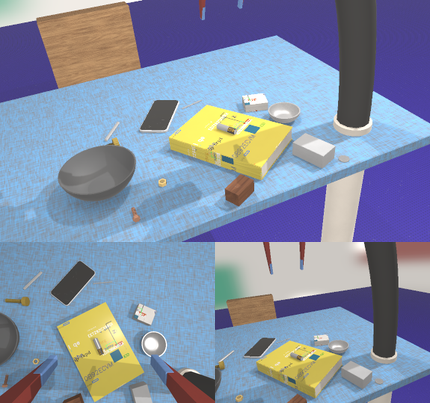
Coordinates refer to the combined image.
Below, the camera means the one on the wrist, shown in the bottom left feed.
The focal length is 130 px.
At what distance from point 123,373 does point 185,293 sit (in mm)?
356

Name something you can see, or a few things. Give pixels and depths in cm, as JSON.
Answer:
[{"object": "battery", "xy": [98, 346], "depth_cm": 38.0}, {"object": "phone", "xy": [73, 283], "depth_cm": 44.5}, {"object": "block", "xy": [140, 393], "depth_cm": 38.3}, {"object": "book", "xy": [88, 357], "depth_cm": 38.8}, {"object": "bowl", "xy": [154, 344], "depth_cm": 43.7}, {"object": "nut", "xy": [34, 361], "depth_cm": 40.7}]

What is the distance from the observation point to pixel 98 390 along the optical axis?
0.376 m

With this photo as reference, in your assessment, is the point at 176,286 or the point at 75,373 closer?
the point at 75,373

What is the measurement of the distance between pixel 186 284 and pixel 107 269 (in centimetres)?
29.3

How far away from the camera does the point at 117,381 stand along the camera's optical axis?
0.383 metres

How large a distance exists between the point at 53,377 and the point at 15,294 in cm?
29.5

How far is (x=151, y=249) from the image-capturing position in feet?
1.615

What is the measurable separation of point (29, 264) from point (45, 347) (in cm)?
29.0

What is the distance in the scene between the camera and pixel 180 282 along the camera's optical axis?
480 mm

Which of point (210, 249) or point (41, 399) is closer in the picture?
point (41, 399)

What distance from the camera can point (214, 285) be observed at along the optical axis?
48.7 cm

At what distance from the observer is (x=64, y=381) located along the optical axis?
407 mm

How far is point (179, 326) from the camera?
0.456 m

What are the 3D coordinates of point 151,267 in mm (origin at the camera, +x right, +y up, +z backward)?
(160, 199, -481)

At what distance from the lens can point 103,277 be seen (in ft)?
1.523

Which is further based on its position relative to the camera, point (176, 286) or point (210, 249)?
point (210, 249)

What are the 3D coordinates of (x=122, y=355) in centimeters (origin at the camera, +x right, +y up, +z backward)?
(4.6, -10.0, -39.4)
